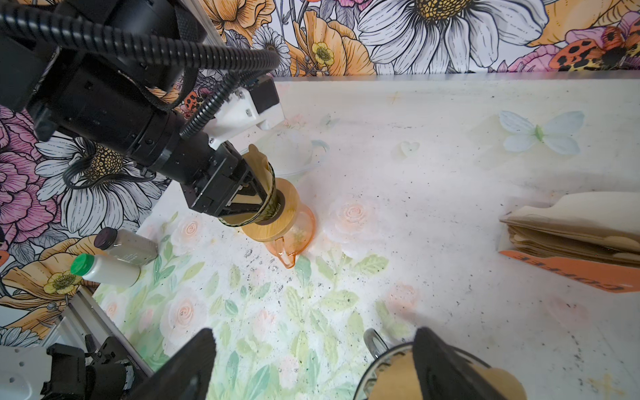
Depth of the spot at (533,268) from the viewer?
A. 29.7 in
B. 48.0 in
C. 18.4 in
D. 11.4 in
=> D
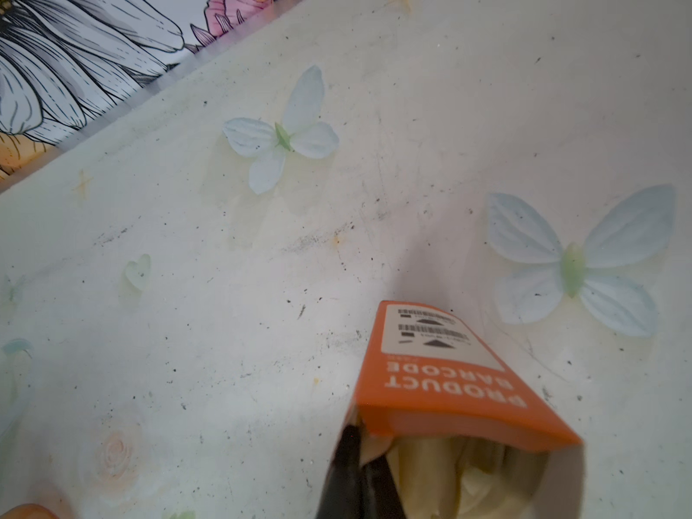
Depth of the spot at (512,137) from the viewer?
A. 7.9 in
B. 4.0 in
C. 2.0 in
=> A
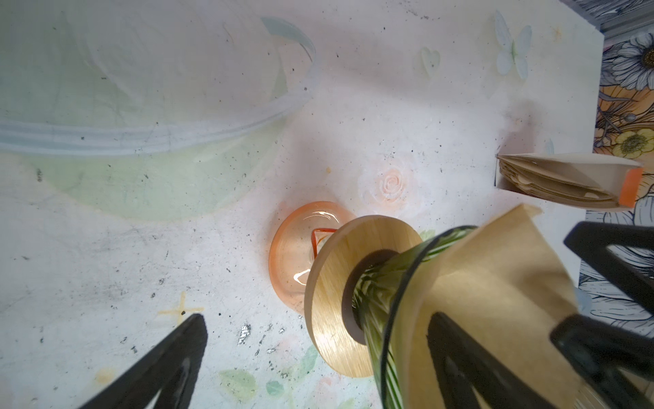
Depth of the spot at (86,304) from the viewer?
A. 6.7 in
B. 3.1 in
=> A
